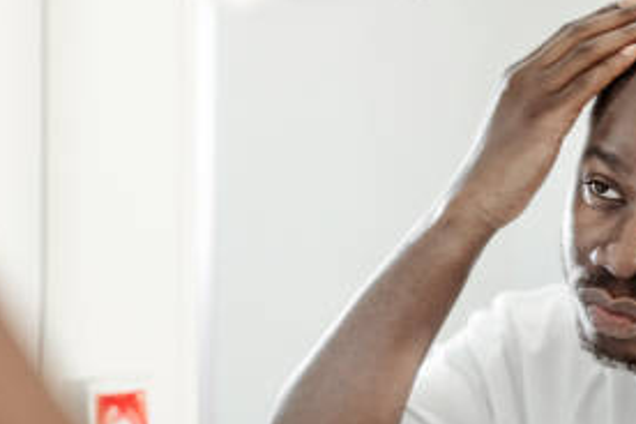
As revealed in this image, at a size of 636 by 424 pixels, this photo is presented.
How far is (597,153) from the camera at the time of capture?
104cm

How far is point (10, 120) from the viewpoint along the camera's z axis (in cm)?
147

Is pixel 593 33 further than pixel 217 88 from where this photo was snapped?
No

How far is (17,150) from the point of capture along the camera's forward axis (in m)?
1.48

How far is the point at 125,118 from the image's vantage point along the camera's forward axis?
57.2 inches

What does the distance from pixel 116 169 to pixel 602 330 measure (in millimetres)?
596

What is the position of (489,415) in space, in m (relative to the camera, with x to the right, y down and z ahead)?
(0.13, 0.15, 1.11)

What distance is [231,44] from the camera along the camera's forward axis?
1.36 metres

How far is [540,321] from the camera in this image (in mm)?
1073

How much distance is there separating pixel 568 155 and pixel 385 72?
0.22 meters

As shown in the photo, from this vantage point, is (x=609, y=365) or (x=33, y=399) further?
(x=609, y=365)

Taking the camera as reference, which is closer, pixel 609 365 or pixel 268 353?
pixel 609 365

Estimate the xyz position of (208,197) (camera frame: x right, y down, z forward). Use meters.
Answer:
(-0.10, -0.01, 1.35)

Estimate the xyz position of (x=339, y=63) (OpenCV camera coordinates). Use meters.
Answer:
(0.02, -0.13, 1.28)

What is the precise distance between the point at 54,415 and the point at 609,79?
77cm

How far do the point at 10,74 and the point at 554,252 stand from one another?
654 mm

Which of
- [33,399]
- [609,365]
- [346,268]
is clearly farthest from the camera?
[346,268]

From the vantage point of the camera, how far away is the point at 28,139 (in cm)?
149

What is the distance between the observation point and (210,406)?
136 centimetres

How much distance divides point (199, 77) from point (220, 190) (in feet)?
0.37

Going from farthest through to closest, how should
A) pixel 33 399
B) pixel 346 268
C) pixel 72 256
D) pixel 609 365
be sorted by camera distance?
pixel 72 256 > pixel 346 268 > pixel 609 365 > pixel 33 399

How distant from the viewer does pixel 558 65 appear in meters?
1.06

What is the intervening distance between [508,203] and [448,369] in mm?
141
